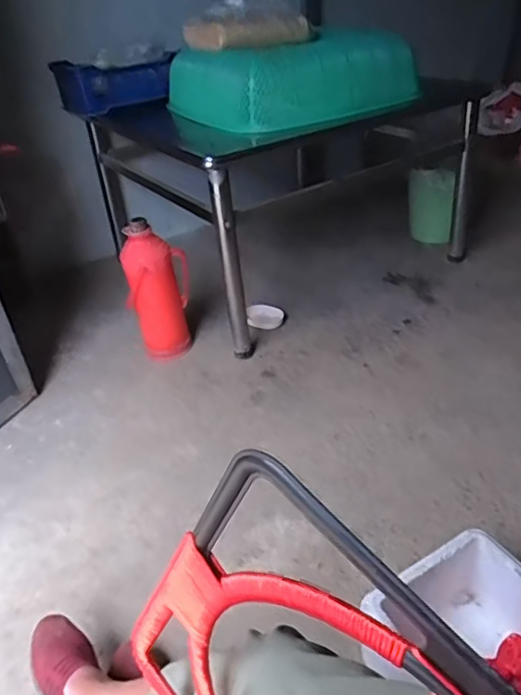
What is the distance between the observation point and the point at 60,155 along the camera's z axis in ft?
6.318

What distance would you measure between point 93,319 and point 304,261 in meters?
0.730

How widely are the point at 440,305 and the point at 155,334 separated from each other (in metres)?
0.860

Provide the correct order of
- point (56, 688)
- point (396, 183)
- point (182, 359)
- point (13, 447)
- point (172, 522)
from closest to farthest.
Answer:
point (56, 688) → point (172, 522) → point (13, 447) → point (182, 359) → point (396, 183)

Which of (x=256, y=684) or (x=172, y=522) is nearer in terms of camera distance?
(x=256, y=684)

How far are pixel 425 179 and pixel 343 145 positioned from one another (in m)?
0.305

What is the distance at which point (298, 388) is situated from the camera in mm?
1408

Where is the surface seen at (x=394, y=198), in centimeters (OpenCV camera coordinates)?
(48.2, -53.5, 200.5)

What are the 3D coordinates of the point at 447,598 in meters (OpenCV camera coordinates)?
(0.297, 0.399, 0.887)

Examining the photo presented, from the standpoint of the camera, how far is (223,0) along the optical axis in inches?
64.34

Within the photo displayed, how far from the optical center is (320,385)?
1410 mm

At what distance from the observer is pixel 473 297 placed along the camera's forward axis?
173.0 centimetres

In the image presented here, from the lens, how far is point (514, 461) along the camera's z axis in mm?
1105

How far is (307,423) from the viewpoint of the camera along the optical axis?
1.281 metres

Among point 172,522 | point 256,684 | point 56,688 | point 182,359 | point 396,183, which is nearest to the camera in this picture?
point 256,684

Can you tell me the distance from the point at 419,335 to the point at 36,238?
135.9 centimetres

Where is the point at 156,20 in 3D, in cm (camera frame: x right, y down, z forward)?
(-36.8, -115.3, 196.7)

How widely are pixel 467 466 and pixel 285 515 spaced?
38.3cm

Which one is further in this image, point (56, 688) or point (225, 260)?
point (225, 260)

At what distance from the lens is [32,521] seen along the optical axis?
3.645 feet

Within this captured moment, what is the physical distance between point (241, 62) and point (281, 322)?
70.7 centimetres

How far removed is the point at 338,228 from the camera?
80.83 inches

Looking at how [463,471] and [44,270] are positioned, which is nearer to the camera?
[463,471]
